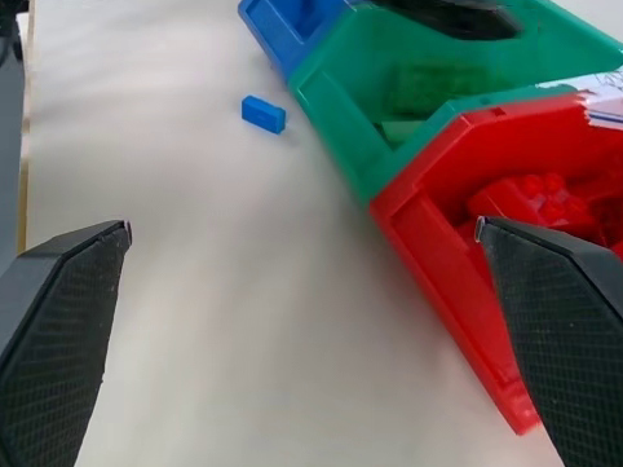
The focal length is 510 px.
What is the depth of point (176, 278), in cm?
25.8
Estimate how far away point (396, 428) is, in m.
0.208
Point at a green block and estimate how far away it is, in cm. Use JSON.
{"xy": [383, 71], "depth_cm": 34.4}
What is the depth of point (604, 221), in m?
0.256
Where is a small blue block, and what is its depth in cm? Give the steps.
Location: (261, 114)
Edges: (242, 105), (285, 124)
Size in pixels = √((285 − 242)² + (124 − 105)²) = 47 px
Physical size ≈ 3.2 cm
Depth = focal length × physical size ÷ size in pixels = 510 × 3.2 ÷ 47 = 34.7 cm
